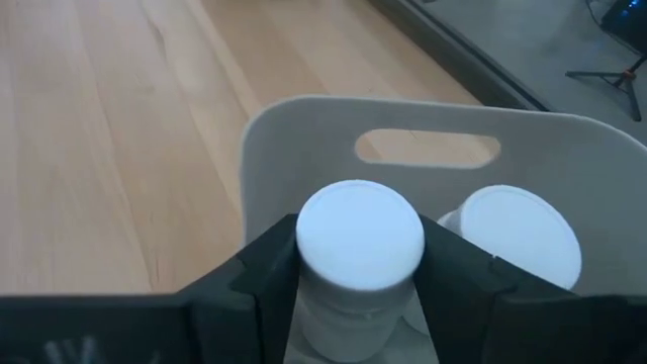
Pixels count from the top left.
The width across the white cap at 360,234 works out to 36 mm.
